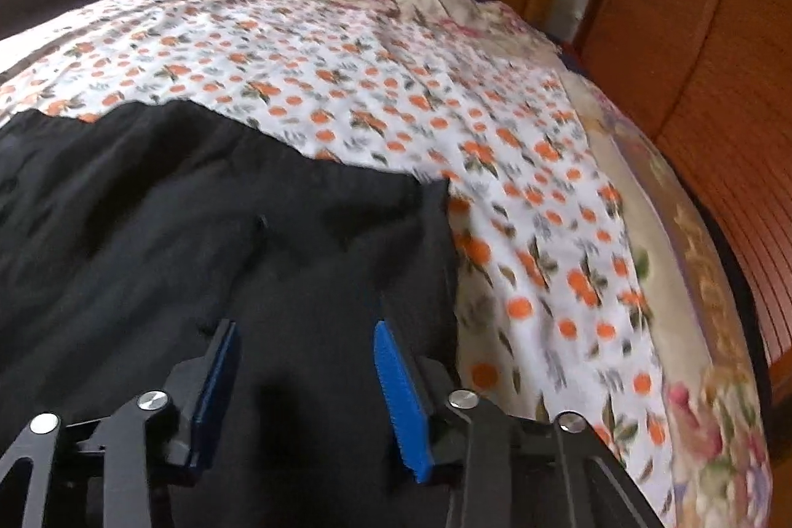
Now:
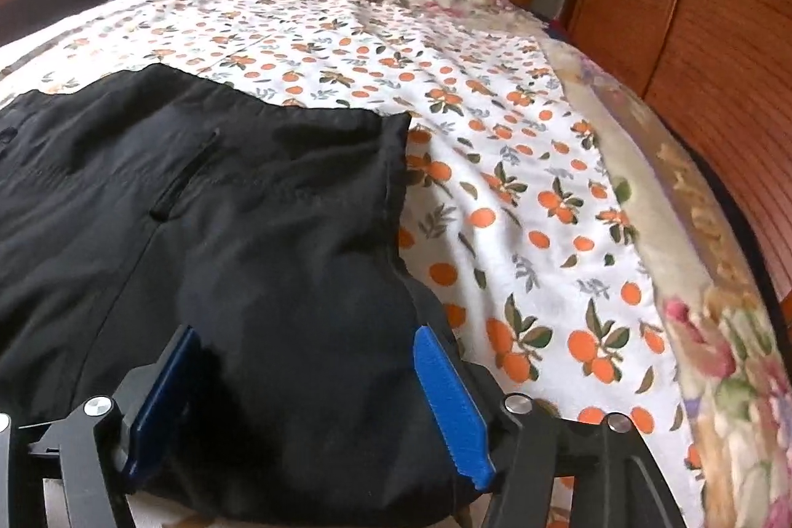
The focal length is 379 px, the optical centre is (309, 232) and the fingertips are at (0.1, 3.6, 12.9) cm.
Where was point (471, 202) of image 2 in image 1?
[510, 289]
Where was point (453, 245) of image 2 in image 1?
[493, 343]
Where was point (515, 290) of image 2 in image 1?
[545, 390]
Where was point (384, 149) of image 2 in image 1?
[429, 228]
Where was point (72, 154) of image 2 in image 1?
[88, 229]
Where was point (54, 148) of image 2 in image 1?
[66, 218]
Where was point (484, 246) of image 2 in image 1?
[520, 342]
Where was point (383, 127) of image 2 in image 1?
[424, 197]
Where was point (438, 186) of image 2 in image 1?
[479, 272]
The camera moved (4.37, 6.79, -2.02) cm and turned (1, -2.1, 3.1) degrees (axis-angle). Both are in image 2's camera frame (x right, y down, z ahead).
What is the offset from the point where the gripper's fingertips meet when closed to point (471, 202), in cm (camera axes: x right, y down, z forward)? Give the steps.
Same point in image 1: (510, 289)
Lens distortion: too large to triangulate
Estimated depth ~ 29.3 cm
Right of the camera ~ 13.5 cm
Down from the camera ~ -2.5 cm
From the fingertips = (right, down, depth) - fingertips = (13.5, -2.5, 29.3) - (0.1, 3.6, 12.9) = (13.4, -6.1, 16.4) cm
Between the fingers? no
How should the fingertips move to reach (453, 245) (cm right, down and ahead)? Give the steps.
Same point in image 1: (493, 343)
Lens distortion: too large to triangulate
Estimated depth ~ 25.8 cm
Right of the camera ~ 10.4 cm
Down from the camera ~ 0.9 cm
From the fingertips = (right, down, depth) - fingertips = (10.4, 0.9, 25.8) - (0.1, 3.6, 12.9) = (10.3, -2.7, 12.9) cm
Between the fingers? no
